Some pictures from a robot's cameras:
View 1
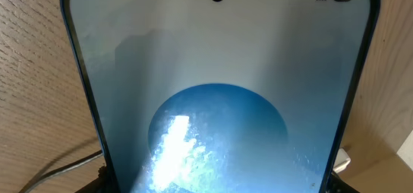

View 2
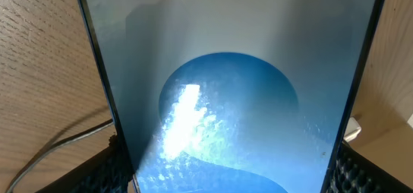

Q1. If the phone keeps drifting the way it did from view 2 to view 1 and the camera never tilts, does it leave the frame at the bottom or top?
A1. bottom

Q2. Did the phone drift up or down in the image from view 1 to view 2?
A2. up

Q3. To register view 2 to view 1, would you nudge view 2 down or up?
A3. down

